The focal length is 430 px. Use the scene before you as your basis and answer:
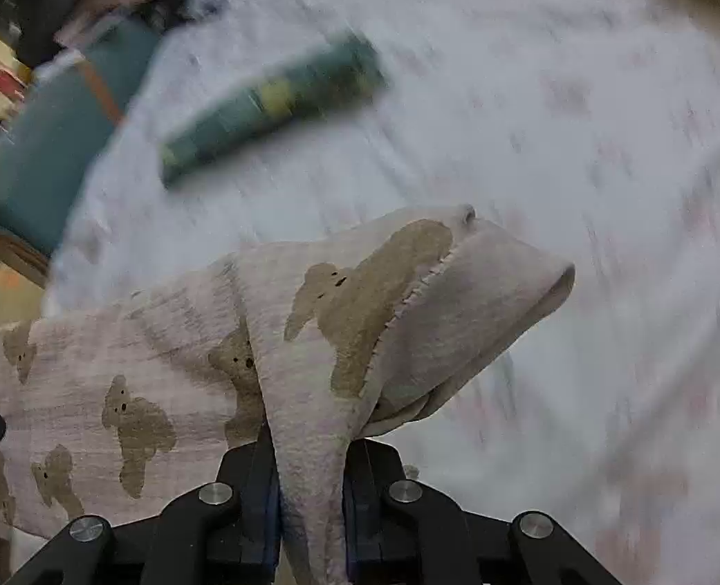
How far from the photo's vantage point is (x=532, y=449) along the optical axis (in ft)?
0.66

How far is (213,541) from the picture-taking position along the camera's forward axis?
2.57 inches

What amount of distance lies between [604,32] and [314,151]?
0.35 metres

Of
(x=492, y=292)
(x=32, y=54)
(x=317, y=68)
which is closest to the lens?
(x=492, y=292)

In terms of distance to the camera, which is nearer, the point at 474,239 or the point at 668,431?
the point at 474,239

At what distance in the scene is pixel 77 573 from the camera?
0.05 m

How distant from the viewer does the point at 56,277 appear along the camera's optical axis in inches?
19.84

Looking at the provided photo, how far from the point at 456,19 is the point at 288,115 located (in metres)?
0.25

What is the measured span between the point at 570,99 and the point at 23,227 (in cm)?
69.7

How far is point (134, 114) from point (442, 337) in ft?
2.88

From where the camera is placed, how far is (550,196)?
0.27 meters

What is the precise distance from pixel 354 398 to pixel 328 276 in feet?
0.12

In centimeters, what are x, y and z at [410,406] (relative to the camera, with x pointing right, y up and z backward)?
(1.3, -2.9, -10.8)

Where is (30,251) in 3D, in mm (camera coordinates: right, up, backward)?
(-489, 67, -498)

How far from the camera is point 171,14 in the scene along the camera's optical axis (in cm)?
103.7

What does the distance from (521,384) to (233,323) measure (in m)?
0.17

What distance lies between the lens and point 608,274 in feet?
0.74

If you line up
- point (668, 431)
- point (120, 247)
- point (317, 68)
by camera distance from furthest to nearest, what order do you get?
point (120, 247), point (317, 68), point (668, 431)

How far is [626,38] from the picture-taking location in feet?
1.06

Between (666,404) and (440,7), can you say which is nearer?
(666,404)

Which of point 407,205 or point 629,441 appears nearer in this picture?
point 629,441

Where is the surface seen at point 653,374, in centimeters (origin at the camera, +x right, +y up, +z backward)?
(16.0, -4.2, -18.7)

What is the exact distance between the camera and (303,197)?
0.39m
